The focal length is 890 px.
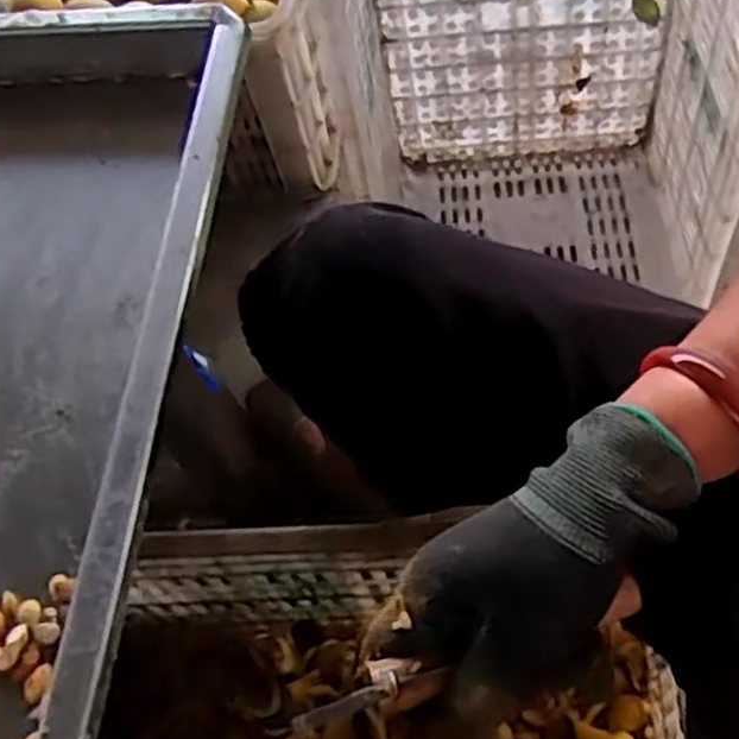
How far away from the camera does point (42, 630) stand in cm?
49.8

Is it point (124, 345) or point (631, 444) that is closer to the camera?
point (631, 444)

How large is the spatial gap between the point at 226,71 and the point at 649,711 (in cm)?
60.5

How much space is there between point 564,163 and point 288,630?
2.083 feet

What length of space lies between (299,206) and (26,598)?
2.229 ft

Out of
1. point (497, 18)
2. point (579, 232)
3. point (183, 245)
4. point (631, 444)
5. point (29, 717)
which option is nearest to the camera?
point (631, 444)

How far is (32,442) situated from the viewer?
0.560 meters

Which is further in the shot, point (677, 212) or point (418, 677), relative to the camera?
point (677, 212)

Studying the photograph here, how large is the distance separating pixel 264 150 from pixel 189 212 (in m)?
0.488

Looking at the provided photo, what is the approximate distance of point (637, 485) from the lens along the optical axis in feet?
1.087

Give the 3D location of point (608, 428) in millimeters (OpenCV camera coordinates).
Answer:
(94, 23, 344)

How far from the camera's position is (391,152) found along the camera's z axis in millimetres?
1075

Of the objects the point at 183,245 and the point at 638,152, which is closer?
the point at 183,245

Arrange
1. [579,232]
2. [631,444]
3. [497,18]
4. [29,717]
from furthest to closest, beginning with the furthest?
[579,232] → [497,18] → [29,717] → [631,444]

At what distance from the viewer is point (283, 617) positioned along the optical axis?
799mm

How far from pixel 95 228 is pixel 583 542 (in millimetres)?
435

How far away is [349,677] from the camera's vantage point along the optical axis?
75.5cm

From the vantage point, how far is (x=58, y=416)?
0.566m

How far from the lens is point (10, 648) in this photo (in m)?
0.496

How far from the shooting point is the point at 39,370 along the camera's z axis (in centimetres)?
59.0

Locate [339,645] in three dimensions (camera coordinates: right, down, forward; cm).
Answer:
(-2.2, 22.7, 76.9)

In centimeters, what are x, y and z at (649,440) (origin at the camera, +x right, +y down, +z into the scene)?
(10.8, 2.7, 33.5)

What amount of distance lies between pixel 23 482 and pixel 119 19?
0.343m
